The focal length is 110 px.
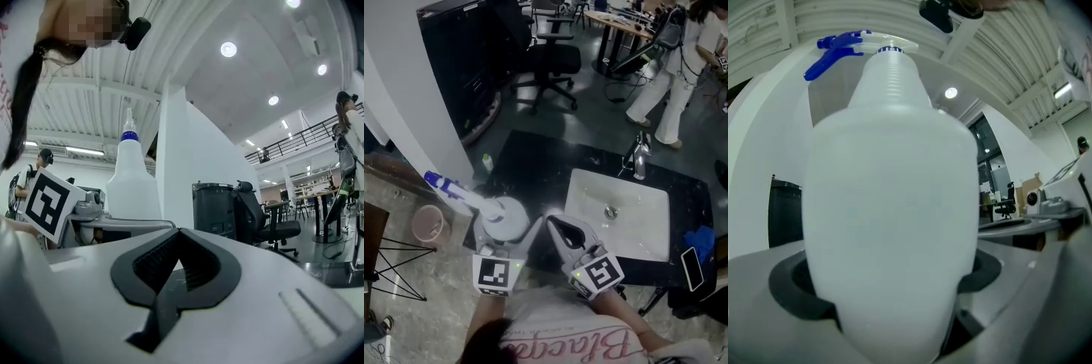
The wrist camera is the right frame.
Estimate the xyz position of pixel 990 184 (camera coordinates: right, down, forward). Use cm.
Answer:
(329.8, 11.5, 419.7)

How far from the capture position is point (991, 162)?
4216 millimetres

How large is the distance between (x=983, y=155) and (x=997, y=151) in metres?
0.651

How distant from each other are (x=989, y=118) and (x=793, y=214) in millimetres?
5717

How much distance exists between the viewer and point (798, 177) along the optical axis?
53.32 inches

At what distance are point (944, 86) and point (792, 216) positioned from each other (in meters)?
5.386

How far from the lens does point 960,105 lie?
429.5 cm

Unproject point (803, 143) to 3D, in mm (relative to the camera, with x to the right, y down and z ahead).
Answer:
(-1941, -726, 1474)

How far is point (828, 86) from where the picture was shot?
101.71 inches

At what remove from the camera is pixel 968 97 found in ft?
12.785

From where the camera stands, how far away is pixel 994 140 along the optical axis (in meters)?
3.917

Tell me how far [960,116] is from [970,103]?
2.355 ft

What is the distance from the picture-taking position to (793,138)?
1.133m

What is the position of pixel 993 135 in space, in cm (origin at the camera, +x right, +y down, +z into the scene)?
(338.6, -184.2, 394.4)

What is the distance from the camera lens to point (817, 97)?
9.154 ft

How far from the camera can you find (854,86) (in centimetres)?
295.2
